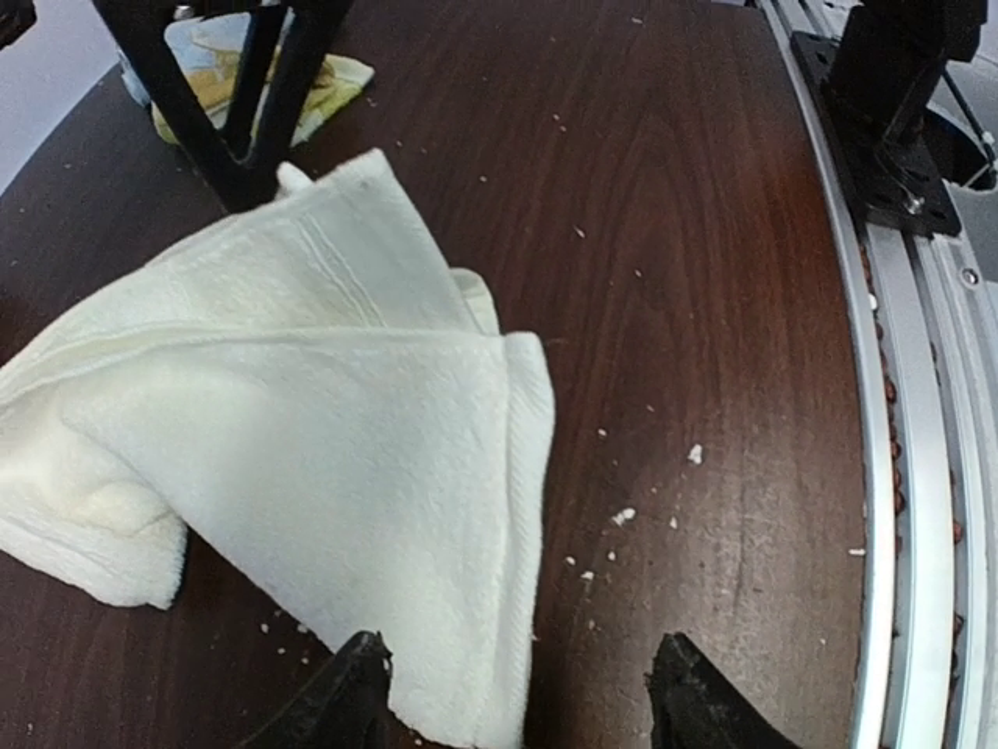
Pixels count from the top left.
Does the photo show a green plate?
No.
